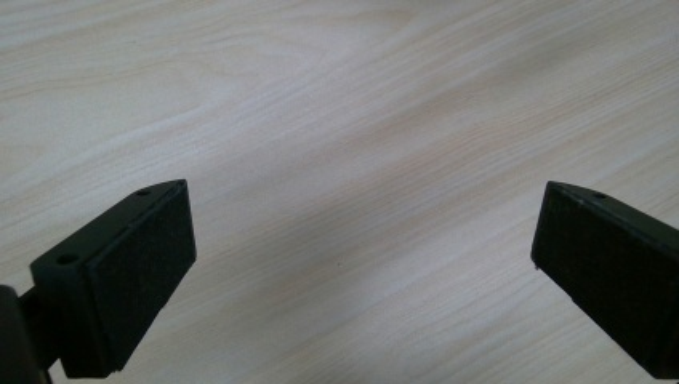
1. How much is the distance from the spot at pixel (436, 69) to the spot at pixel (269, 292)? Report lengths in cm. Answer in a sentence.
A string stretched from the spot at pixel (436, 69) to the spot at pixel (269, 292) would measure 15 centimetres.
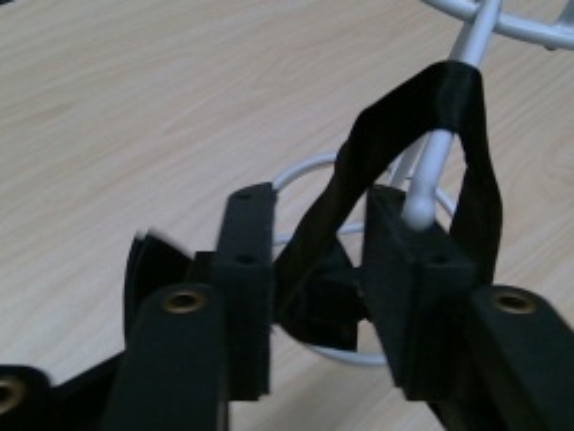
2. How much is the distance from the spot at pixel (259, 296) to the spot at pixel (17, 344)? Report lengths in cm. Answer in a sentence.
A string stretched from the spot at pixel (259, 296) to the spot at pixel (17, 344) would measure 22 centimetres.
